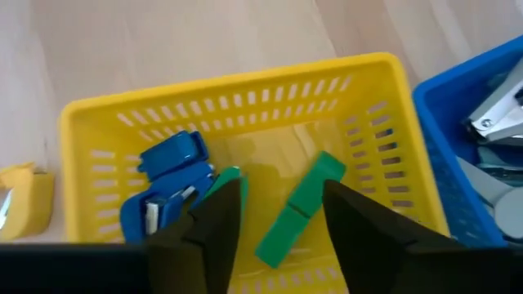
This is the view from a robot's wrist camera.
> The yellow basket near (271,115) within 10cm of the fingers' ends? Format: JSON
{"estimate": true}
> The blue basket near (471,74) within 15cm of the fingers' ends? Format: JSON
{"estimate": true}
